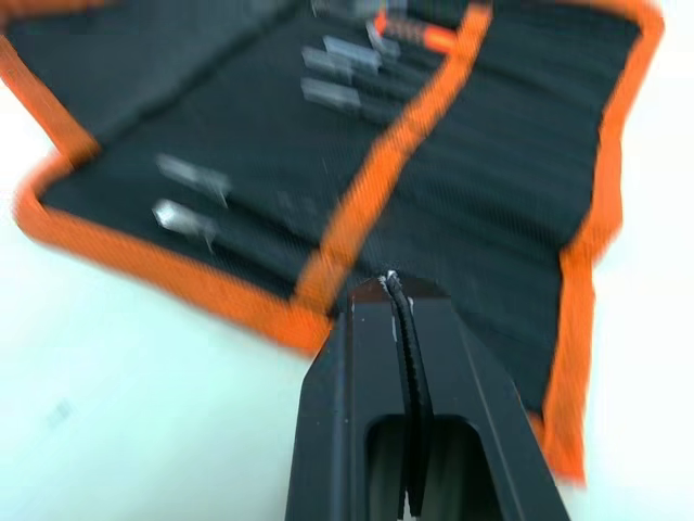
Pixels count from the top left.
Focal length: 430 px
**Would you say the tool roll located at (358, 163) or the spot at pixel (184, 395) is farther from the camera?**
tool roll located at (358, 163)

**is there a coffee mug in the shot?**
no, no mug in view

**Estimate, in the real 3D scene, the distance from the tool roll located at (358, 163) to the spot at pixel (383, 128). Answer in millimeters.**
21

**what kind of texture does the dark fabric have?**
fine ribbed weave

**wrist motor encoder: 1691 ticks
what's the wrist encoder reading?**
1691 ticks

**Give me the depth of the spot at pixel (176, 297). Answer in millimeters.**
111

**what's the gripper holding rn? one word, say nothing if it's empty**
nothing

